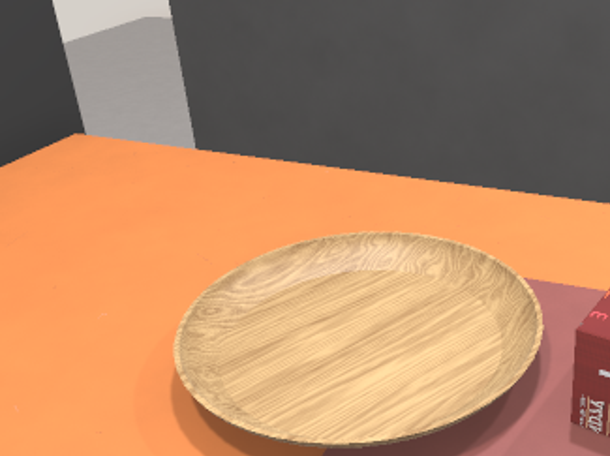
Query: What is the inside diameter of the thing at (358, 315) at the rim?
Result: 19.0 centimetres
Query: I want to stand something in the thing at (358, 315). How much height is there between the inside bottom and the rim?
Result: 1.7 centimetres
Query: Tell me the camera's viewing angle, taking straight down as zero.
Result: 63 deg
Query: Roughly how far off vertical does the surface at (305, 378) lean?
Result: 90 deg
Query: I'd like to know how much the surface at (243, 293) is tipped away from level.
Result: 39 deg
